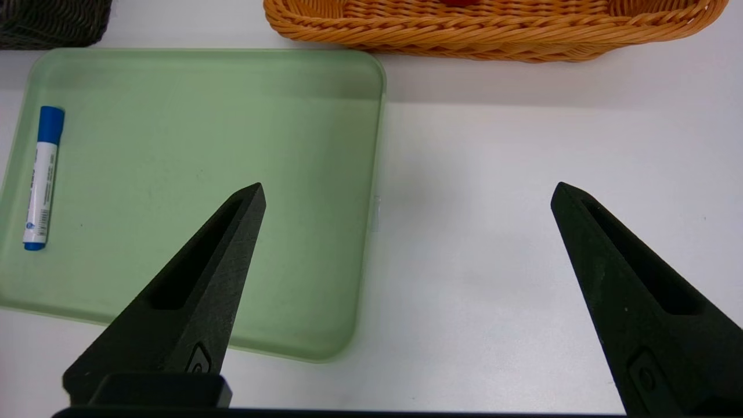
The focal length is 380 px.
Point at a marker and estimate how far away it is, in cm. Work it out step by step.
Position in the image: (40, 177)
Edge pixels: (33, 250), (53, 106)
Apparent size = sqrt((53 - 33)^2 + (250 - 106)^2) = 145 px
Actual size: about 14.5 cm
Depth = focal length * actual size / apparent size = 380 * 14.5 / 145 = 38.0 cm
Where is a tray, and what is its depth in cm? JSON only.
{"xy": [204, 116], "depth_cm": 36.4}
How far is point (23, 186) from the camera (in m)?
0.387
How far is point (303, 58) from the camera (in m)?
0.353
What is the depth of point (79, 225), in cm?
36.8
